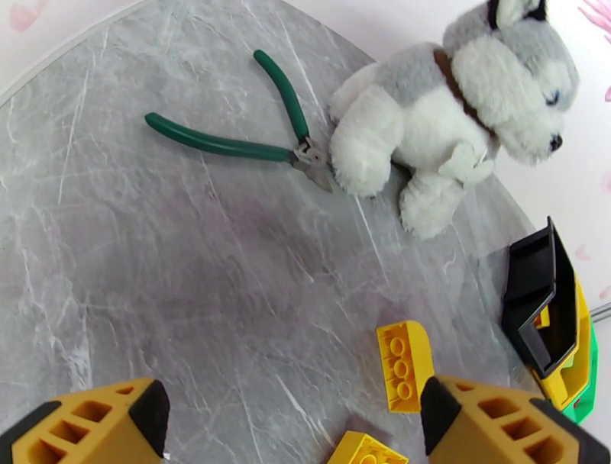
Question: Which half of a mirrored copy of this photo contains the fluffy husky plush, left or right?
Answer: left

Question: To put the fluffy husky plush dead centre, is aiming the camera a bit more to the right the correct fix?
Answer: yes

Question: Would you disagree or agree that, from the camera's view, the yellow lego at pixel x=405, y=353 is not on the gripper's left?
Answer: agree

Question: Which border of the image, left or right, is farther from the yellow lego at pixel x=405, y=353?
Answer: left

